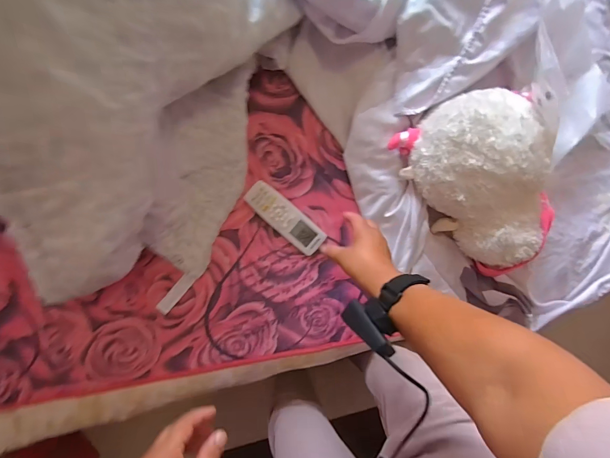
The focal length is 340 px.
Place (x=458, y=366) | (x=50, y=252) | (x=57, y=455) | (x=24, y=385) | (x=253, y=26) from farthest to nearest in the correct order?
(x=57, y=455) → (x=24, y=385) → (x=253, y=26) → (x=50, y=252) → (x=458, y=366)

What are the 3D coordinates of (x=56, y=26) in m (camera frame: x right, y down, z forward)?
(-0.216, -0.176, 0.290)

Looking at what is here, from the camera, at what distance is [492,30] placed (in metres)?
0.551

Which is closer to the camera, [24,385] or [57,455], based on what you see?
[24,385]

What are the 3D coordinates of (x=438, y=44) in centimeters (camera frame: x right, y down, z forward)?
(20.9, -29.0, 55.2)

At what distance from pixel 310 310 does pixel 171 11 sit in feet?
1.634

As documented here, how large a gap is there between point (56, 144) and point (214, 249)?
0.310 metres

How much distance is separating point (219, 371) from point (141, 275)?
0.757 ft

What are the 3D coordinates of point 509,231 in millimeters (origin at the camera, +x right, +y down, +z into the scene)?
(322, 4, 551)

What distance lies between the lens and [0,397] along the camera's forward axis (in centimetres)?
57.0

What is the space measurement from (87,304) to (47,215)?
0.265 meters

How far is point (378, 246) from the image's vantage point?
45.9 centimetres

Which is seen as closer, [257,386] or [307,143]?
[307,143]

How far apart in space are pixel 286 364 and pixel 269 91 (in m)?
0.508

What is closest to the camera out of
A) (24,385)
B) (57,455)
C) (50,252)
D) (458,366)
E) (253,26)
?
(458,366)

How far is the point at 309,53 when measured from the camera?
58.1 cm

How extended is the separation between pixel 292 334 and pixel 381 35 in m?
0.530

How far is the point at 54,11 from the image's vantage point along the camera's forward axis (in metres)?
0.286

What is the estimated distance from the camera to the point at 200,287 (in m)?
0.614

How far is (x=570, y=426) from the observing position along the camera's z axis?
18.5 centimetres

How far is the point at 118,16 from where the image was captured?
1.068 feet

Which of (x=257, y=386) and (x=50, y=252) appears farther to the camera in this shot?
(x=257, y=386)

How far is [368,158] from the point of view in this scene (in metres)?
0.586
